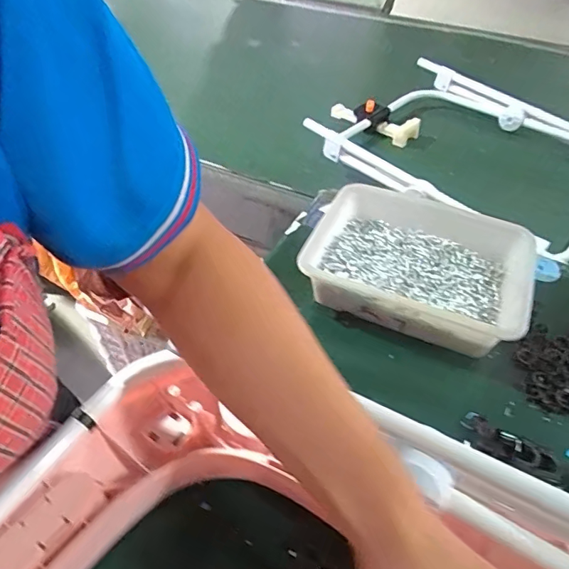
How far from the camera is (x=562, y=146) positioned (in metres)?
1.04

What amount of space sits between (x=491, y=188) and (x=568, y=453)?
894 millimetres

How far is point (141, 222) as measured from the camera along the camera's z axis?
236mm

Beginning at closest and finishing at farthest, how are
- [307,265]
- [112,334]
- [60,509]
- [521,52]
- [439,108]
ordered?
[60,509]
[307,265]
[439,108]
[112,334]
[521,52]

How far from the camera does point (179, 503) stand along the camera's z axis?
39.1 centimetres

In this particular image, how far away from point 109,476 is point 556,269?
576 mm

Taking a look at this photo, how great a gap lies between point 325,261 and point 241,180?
380 mm

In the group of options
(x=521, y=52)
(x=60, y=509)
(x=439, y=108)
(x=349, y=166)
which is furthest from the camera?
(x=521, y=52)

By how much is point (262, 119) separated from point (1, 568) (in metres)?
1.06

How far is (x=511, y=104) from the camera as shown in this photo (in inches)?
43.95

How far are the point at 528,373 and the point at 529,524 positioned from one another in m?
0.22

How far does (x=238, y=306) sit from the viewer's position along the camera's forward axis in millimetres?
273

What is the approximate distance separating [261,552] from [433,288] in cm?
33.2

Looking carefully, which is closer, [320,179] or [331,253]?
[331,253]

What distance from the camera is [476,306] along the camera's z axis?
0.52m

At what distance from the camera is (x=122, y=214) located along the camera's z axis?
0.22m

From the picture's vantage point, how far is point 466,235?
1.878 feet

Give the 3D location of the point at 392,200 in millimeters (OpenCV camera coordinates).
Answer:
(136, -106, 586)

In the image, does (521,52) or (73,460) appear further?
(521,52)

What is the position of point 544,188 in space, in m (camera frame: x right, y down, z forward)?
(0.643, -0.239, 1.148)

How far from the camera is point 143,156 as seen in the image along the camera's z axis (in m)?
0.22

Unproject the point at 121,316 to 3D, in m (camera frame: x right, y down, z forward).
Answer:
(-0.388, 0.076, 1.108)

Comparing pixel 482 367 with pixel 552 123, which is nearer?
pixel 482 367
